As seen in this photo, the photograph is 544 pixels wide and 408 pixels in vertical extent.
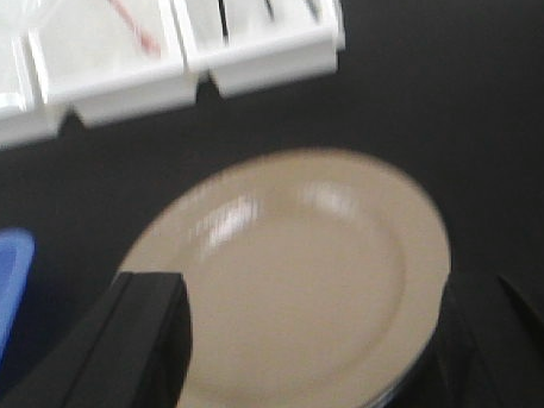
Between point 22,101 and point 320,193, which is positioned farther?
point 22,101

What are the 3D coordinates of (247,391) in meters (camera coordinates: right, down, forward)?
(-0.014, 0.108, 0.351)

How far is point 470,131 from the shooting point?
19.37 inches

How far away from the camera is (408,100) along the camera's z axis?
1.796 ft

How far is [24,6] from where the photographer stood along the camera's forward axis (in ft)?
2.577

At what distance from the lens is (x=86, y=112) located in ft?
2.162

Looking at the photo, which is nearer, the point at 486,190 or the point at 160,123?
the point at 486,190

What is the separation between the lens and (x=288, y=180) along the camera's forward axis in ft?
1.457

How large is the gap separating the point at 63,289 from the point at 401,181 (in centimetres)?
28.4

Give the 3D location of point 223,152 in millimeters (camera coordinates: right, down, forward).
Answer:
(-47, -49, 569)

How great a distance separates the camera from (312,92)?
0.603m

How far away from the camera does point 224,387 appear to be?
0.359 meters

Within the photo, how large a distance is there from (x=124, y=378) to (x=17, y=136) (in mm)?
655

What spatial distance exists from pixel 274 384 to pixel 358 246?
4.15 inches

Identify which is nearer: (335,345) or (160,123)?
(335,345)

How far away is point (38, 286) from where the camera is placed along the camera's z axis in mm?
509

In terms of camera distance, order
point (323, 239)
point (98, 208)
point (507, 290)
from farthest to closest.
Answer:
point (98, 208) → point (323, 239) → point (507, 290)

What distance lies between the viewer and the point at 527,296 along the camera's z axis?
4.02 inches

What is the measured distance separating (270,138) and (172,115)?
137 millimetres

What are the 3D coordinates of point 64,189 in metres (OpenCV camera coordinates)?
(-0.203, -0.015, 0.599)

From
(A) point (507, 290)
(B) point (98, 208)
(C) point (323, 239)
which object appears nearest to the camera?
(A) point (507, 290)

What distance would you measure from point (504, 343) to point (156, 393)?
55mm

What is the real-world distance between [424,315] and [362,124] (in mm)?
252
